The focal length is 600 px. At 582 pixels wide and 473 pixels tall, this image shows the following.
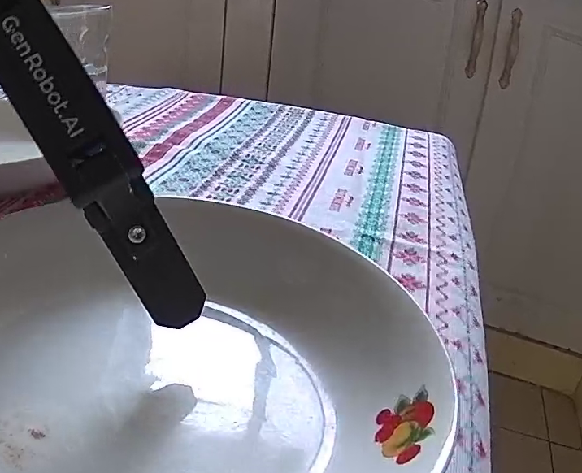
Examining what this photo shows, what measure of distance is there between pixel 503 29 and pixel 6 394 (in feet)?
3.325

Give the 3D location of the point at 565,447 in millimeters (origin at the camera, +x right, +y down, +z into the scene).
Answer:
(556, 369, 1052)

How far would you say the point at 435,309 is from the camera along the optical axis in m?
0.285

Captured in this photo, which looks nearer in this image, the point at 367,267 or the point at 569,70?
the point at 367,267

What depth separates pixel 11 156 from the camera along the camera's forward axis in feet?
1.353

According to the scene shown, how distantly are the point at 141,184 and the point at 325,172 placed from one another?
29.4 cm

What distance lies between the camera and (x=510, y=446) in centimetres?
103.7

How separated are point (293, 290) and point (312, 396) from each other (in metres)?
0.042

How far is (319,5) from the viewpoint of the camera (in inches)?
40.20

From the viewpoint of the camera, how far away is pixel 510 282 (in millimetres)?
1146

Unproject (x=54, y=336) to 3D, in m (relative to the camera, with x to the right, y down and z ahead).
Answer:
(-0.075, 0.031, 0.182)

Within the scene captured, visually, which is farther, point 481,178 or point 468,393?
point 481,178

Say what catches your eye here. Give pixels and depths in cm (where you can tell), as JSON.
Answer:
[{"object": "white plate", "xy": [134, 450], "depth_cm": 15.0}, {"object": "glass", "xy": [85, 36]}]

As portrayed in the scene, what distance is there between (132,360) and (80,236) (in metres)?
0.054

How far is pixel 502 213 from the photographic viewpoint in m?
1.093

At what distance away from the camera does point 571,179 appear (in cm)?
103.2

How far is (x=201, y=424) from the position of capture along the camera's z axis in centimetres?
16.3

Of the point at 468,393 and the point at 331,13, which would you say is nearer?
the point at 468,393
